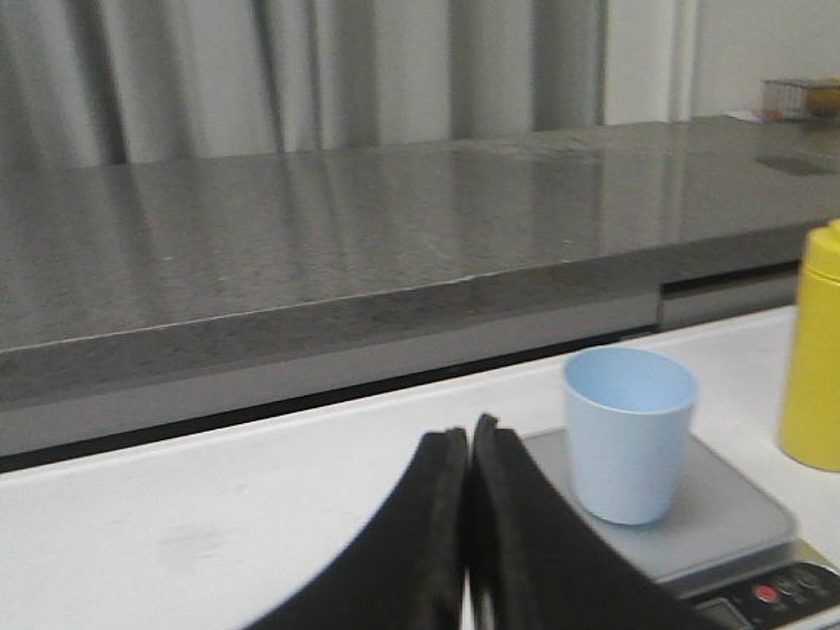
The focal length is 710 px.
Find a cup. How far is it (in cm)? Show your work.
Pixel: (630, 398)
Edges: (600, 516), (637, 349)
Span in pixels = √((637 − 600)² + (516 − 349)²) = 171 px
Actual span ≈ 10.1 cm
Distance from the camera = focal length × actual span ÷ span in pixels = 710 × 10.1 ÷ 171 = 41.9 cm
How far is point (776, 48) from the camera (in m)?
1.454
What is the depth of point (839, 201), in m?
0.826
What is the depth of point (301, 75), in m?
1.106
